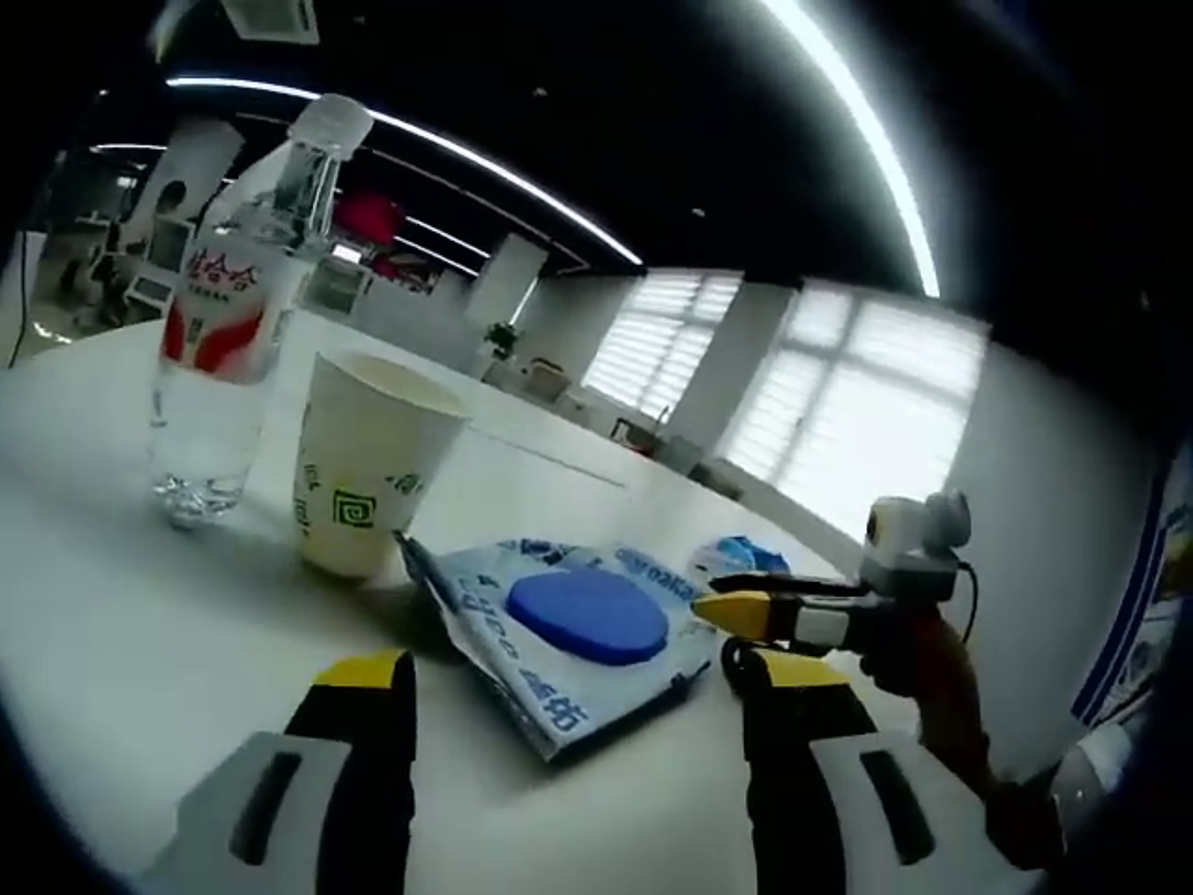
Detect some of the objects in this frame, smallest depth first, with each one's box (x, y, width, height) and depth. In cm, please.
paper cup: [293, 352, 173, 228], 11.8 cm
blue plastic wrapper: [421, 539, 297, 222], 11.8 cm
blue round lid: [507, 571, 162, 95], 19.3 cm
blue plastic wrapper: [688, 535, 102, 50], 38.0 cm
green potted plant: [485, 323, 35, 37], 359.9 cm

